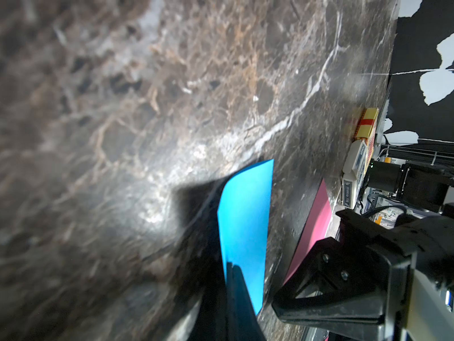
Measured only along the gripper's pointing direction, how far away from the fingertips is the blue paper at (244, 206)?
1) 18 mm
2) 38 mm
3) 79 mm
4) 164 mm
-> 1
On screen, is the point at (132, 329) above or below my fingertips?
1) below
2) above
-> 1
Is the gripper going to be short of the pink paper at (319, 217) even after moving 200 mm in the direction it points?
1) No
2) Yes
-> 1
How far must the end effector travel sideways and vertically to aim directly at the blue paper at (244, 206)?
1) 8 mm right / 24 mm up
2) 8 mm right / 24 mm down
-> 1
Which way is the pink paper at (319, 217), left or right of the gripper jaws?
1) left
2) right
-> 2
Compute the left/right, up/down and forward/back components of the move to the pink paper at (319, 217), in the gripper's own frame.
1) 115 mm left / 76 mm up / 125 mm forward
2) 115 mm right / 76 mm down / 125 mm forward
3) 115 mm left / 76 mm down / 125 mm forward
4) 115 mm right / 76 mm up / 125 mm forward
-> 2
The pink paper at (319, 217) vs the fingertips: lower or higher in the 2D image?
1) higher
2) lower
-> 1
